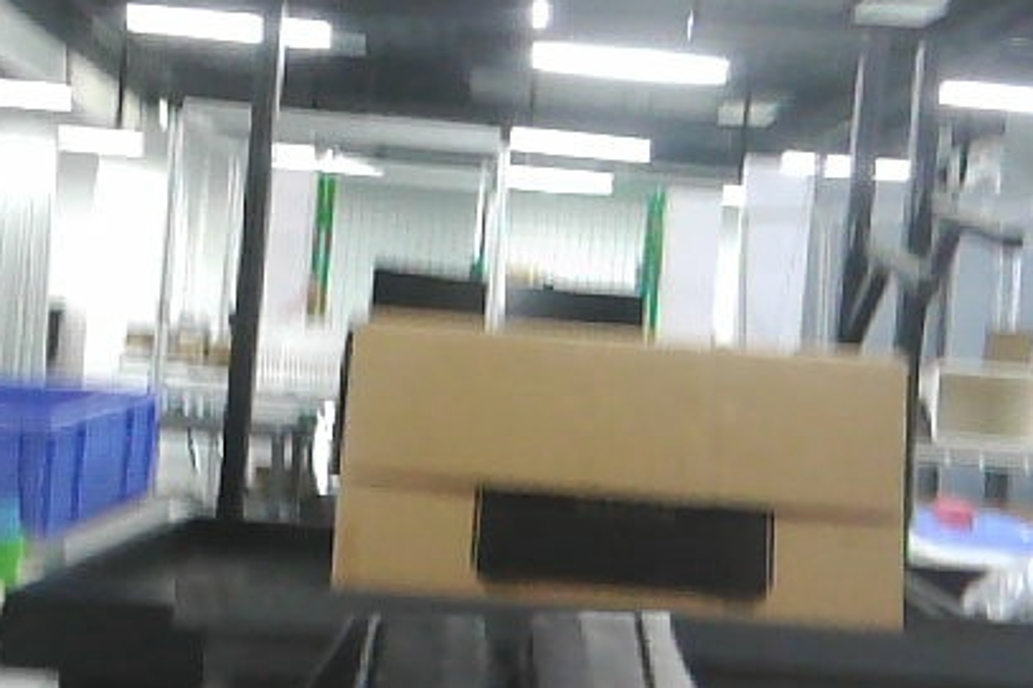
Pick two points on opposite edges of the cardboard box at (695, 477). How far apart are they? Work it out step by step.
True span ≈ 45.1 cm
Edge pixels: (343, 450), (907, 494)
Apparent span = √((907 − 343)² + (494 − 450)²) = 566 px
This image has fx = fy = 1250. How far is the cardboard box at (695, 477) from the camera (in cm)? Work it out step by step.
Distance from the camera = focal length × true span / apparent span = 1250 × 45.1 / 566 = 99.6 cm
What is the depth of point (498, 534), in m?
0.99
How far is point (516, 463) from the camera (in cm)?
99.8
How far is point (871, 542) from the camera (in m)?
1.00
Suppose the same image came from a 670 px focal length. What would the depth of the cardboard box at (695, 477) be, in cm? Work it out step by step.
Distance from the camera = focal length × true span / apparent span = 670 × 45.1 / 566 = 53.4 cm
